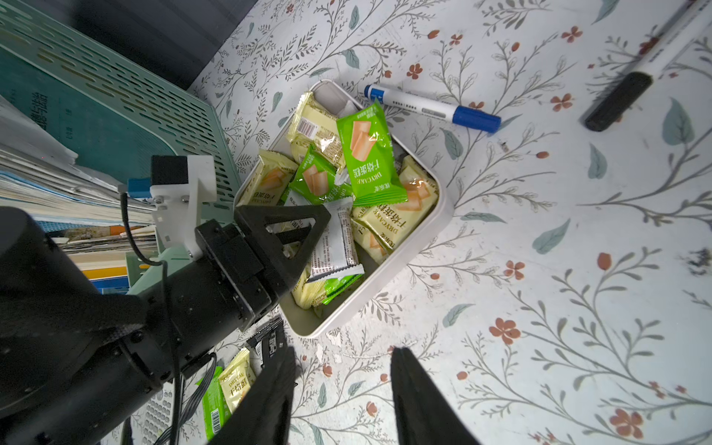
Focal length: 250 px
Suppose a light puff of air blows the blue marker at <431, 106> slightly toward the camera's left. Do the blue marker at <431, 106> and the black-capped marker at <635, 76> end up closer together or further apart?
further apart
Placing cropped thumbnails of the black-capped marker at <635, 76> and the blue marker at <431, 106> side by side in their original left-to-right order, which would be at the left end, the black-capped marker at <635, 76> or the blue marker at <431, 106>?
the blue marker
